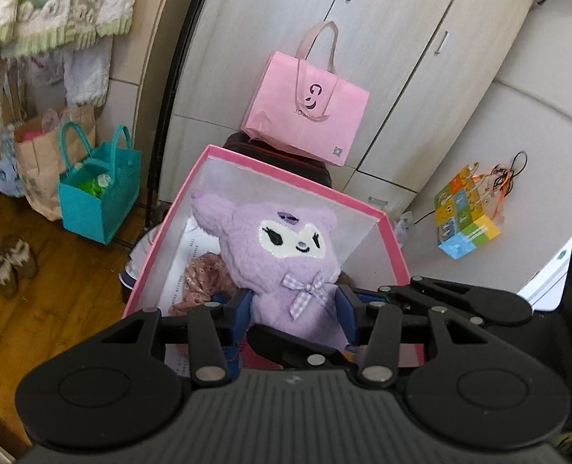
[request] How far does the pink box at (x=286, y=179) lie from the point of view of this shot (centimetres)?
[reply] The camera sees the pink box at (x=286, y=179) at a depth of 27.8 centimeters.
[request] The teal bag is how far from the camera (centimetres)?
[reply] The depth of the teal bag is 65.1 centimeters.
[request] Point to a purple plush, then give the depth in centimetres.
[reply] (x=281, y=257), 15.1 centimeters
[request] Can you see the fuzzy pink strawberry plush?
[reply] No.
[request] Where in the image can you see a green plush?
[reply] I don't see any green plush in this image.
